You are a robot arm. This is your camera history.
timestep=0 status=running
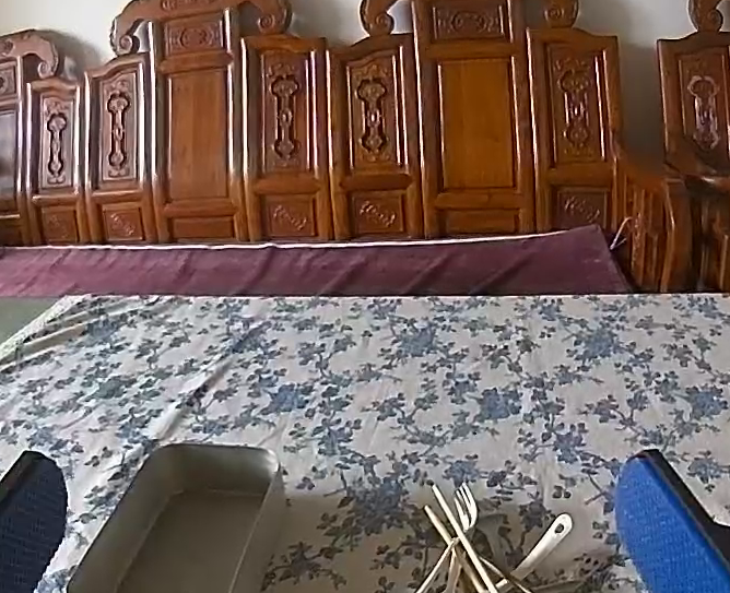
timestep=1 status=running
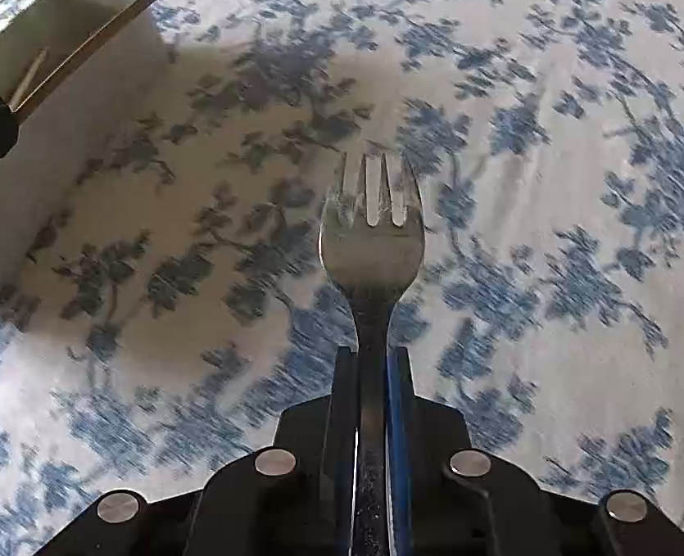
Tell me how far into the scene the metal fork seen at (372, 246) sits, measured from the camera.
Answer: 0.13 metres.
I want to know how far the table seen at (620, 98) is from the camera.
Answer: 0.23 metres.
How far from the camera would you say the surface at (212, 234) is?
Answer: 0.22 metres.
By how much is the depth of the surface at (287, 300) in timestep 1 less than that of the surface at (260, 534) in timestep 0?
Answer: 0.29 metres.
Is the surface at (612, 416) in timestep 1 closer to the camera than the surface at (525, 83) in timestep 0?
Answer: Yes.
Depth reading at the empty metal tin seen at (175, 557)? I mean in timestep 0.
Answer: 0.51 metres.
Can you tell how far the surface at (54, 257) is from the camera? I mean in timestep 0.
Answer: 1.69 metres.
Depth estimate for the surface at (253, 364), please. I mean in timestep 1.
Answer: 0.19 metres.
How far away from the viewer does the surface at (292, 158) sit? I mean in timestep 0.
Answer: 1.63 metres.
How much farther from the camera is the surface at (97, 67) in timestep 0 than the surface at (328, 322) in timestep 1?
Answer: 1.55 metres.
